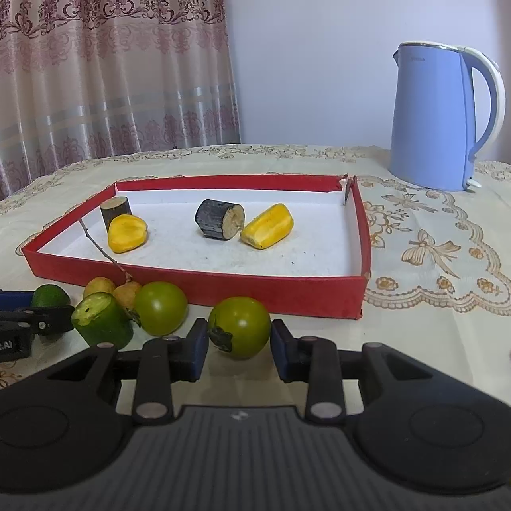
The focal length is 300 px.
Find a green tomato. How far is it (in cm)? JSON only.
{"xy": [240, 327], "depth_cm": 13.3}
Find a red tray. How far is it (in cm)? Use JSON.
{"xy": [279, 289], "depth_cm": 18.2}
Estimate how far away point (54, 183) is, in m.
0.629
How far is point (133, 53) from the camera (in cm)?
90.1
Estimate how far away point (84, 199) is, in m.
0.471
